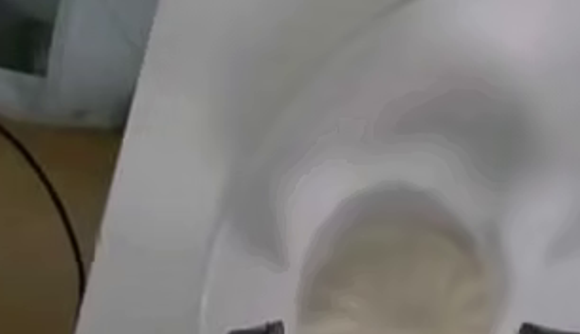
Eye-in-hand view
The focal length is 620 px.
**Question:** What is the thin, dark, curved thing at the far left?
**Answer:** A black cable

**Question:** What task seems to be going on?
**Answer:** The gripper seems to be reaching toward a round white dish-like object.

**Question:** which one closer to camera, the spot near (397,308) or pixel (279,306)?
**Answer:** the spot near (397,308)

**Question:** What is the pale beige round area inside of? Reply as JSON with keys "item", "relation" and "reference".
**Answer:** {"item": "beige round area", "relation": "in", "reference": "round white dish-like object"}

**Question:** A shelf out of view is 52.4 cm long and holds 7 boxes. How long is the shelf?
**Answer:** 52.4 cm

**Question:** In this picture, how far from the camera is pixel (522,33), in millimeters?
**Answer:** 255 mm

